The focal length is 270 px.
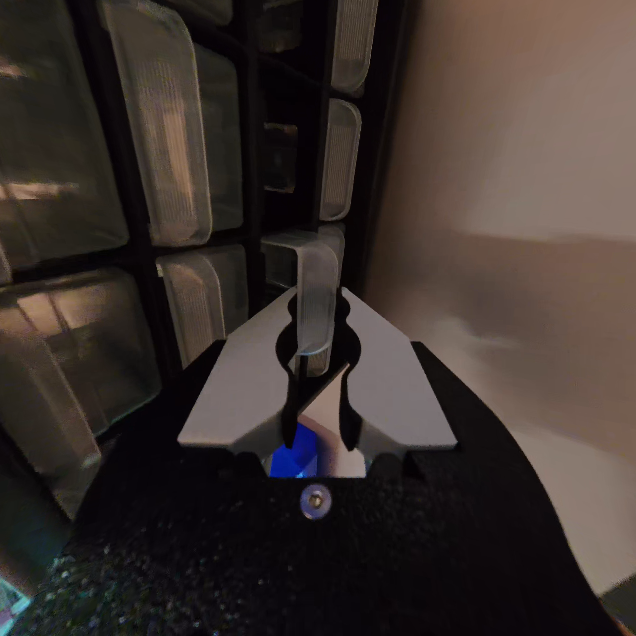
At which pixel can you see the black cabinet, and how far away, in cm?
[252, 164], 10.2 cm

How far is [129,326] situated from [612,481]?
0.28 meters

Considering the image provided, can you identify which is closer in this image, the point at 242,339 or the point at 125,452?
the point at 125,452

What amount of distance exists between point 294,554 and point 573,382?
19.8cm

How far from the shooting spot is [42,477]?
0.07 meters

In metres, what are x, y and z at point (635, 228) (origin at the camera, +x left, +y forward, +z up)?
(-0.150, 0.126, 0.042)

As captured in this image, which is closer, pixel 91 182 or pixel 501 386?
pixel 91 182

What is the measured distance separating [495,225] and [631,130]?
0.06 metres

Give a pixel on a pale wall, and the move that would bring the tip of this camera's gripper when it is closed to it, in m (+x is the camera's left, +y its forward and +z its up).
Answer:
[498,172], offset (-0.099, -0.006, 0.066)

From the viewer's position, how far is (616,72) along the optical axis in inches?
4.46

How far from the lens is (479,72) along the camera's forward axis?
0.14 meters

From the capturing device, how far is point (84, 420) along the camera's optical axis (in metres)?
0.07

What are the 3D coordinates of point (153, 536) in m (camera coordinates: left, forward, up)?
(0.028, 0.045, -0.037)

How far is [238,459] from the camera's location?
0.06 metres

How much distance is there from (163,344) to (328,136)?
0.12 metres

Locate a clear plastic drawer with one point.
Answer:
(314,276)

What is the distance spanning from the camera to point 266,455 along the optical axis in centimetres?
7.4

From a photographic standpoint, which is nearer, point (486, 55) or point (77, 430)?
point (77, 430)

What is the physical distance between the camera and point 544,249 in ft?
0.48

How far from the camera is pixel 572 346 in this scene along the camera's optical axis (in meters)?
0.16
